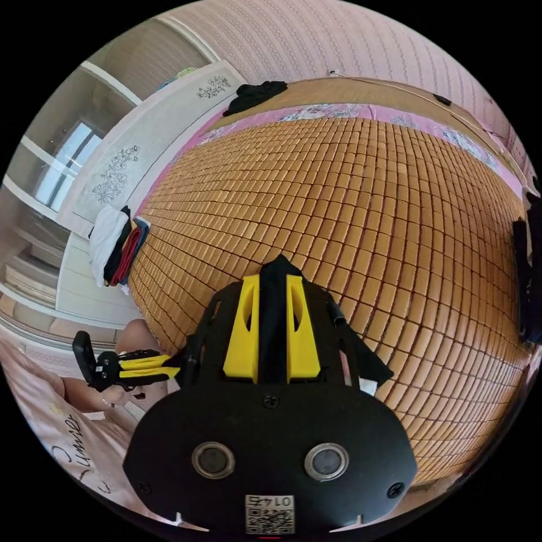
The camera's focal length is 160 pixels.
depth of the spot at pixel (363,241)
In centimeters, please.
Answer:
20.6
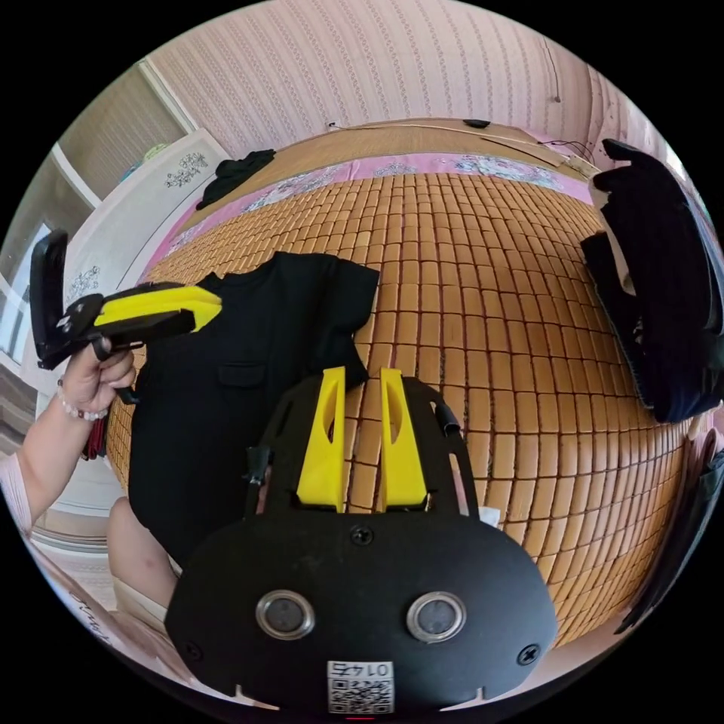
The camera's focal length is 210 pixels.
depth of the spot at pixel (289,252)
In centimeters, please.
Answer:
30.1
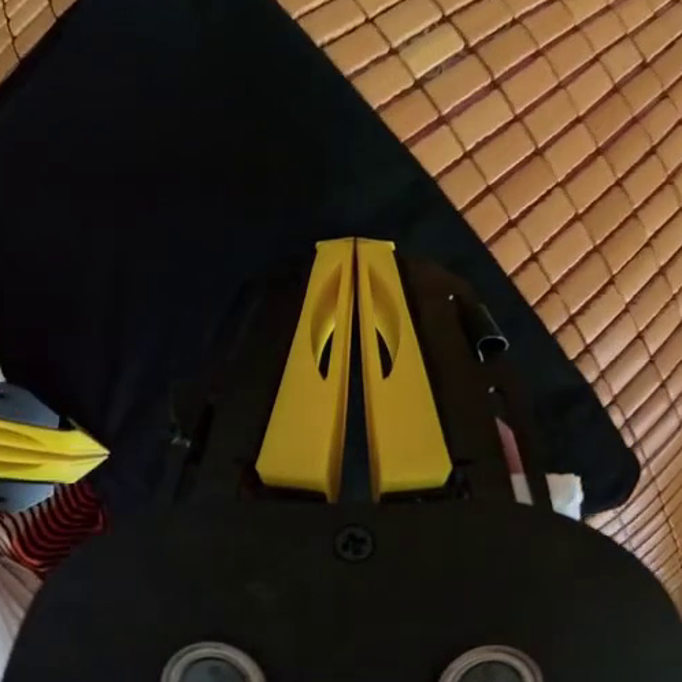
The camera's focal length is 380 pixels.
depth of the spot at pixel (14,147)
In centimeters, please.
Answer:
16.9
